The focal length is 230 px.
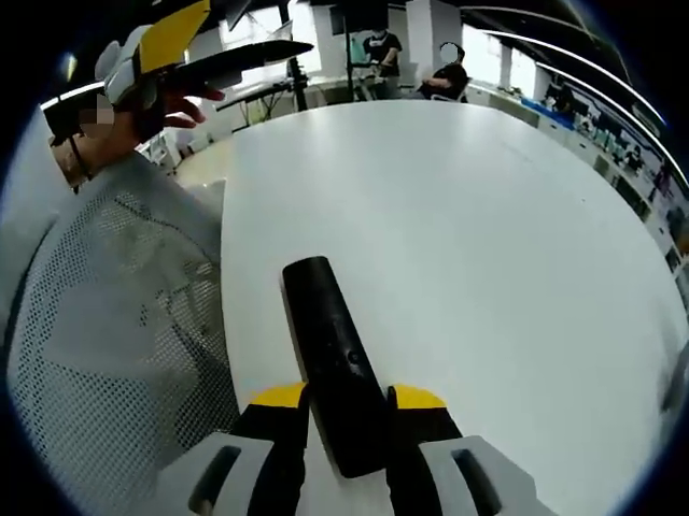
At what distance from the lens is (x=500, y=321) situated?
139mm

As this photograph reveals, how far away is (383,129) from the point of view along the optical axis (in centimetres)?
38.4

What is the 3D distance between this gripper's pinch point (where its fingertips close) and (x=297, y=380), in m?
0.043

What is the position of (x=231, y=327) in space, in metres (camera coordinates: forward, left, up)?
(0.154, 0.087, -0.040)

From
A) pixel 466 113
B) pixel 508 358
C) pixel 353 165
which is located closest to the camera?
pixel 508 358

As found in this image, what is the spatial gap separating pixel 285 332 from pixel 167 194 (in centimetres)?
20.7

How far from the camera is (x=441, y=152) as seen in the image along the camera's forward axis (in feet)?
1.016

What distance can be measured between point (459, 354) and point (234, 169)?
41.7cm

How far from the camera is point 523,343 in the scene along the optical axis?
126 mm

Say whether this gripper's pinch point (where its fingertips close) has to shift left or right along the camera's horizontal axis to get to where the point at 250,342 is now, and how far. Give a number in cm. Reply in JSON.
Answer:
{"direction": "left", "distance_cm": 8.0}

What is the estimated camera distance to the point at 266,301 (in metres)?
0.168

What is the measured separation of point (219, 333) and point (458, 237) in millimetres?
230

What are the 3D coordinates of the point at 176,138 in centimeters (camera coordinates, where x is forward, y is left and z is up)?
(229.1, 266.3, 215.0)

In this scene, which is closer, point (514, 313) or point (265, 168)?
point (514, 313)

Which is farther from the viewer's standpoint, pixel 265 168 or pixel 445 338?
pixel 265 168

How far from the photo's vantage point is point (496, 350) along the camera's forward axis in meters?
0.127

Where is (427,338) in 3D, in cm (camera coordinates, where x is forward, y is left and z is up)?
(14.1, -5.4, -4.2)

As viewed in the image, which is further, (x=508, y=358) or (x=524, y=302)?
(x=524, y=302)

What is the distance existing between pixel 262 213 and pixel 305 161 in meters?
0.129

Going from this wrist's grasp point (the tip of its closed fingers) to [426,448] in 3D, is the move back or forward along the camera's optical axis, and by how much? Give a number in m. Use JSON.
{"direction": "back", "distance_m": 0.076}

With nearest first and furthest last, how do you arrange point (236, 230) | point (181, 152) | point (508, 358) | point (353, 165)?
point (508, 358) < point (236, 230) < point (353, 165) < point (181, 152)

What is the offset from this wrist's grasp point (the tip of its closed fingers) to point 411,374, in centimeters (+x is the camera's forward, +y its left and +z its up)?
(0.0, -2.9, -0.7)

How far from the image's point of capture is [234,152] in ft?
1.315

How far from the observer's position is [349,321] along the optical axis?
0.453 feet

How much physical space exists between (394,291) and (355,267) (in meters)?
0.038

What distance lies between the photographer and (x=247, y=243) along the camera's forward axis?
209 mm

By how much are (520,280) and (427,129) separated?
387 millimetres
